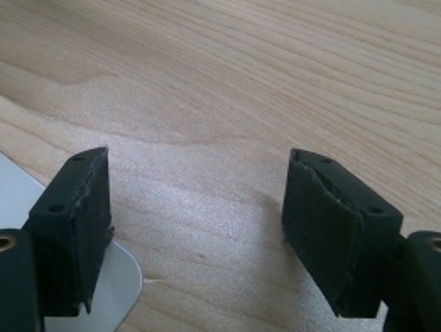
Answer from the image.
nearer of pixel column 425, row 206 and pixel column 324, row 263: pixel column 324, row 263
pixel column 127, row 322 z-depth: 3.6 inches
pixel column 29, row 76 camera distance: 5.0 inches
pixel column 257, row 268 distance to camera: 4.1 inches
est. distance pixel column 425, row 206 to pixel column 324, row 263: 2.3 inches
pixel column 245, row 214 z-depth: 4.4 inches
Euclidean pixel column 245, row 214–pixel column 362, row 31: 3.9 inches
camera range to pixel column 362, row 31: 6.3 inches
